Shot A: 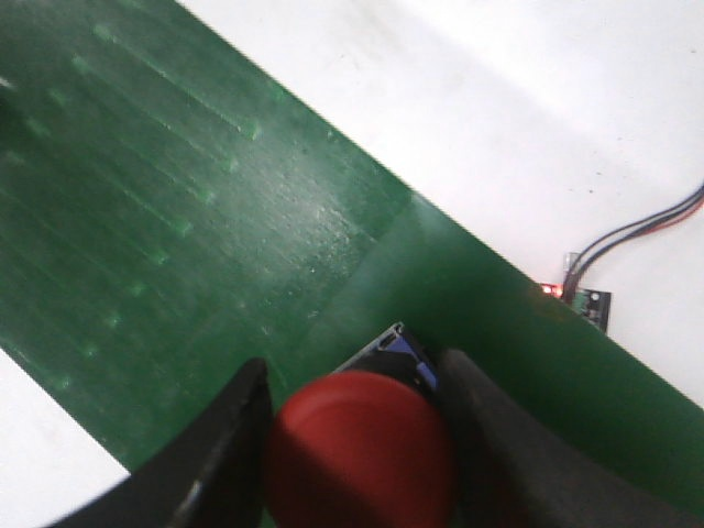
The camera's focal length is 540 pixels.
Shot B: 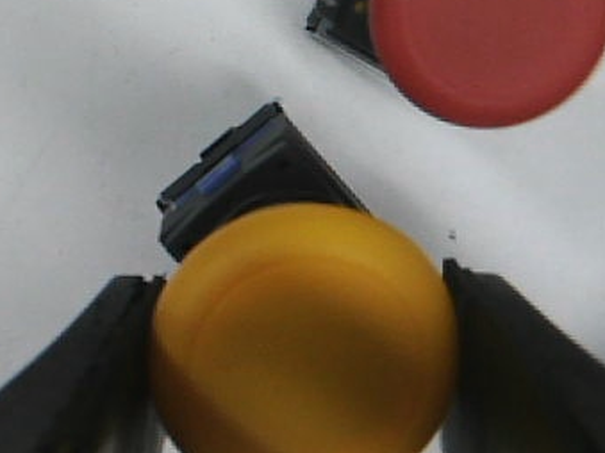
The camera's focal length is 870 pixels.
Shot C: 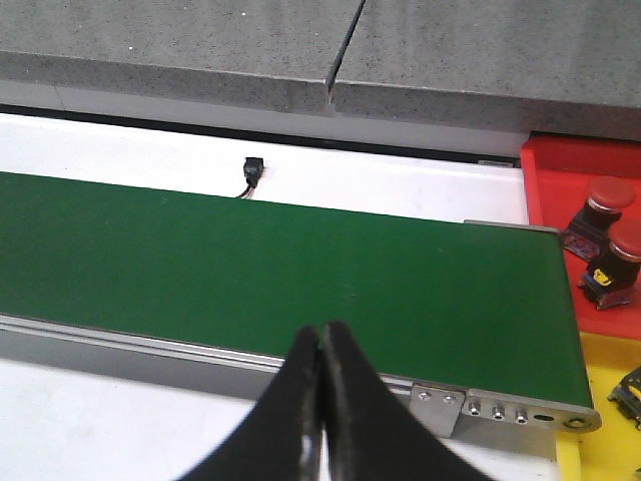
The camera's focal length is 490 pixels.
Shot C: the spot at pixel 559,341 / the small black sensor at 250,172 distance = 0.355 m
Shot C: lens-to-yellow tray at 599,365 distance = 0.391 m
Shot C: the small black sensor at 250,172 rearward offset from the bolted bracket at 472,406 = 0.245 m
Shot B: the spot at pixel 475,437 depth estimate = 0.116 m
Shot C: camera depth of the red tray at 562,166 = 0.550 m
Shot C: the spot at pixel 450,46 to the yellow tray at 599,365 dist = 0.374 m
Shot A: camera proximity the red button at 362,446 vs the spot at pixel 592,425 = The red button at 362,446
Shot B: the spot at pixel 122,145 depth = 0.202 m
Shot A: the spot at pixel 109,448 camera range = 0.205 m
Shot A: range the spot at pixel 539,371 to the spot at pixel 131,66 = 0.186 m
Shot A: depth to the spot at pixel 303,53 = 0.271 m
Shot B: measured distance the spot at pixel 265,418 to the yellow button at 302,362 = 0.008 m
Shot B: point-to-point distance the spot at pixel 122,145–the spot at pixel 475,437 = 0.116 m
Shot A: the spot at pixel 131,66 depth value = 0.210 m
